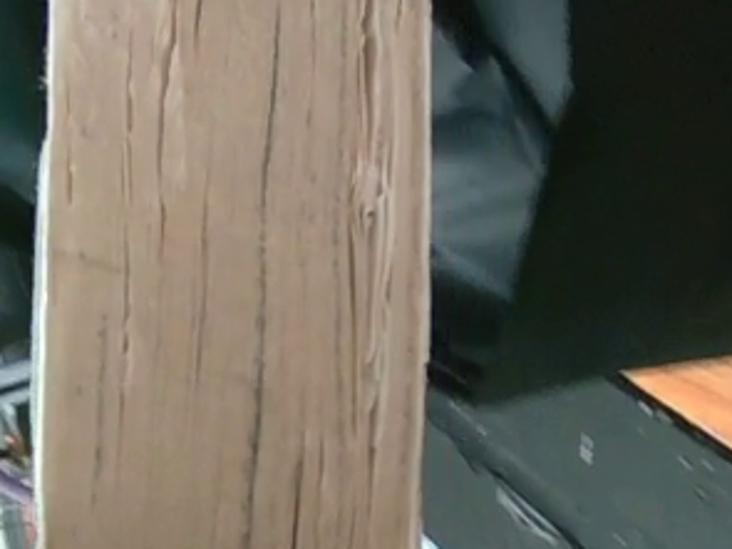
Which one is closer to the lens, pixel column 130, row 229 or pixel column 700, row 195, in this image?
Pixel column 130, row 229.
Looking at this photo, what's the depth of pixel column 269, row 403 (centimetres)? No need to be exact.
Approx. 8 cm.
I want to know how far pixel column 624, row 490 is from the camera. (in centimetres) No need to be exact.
Approx. 32 cm.
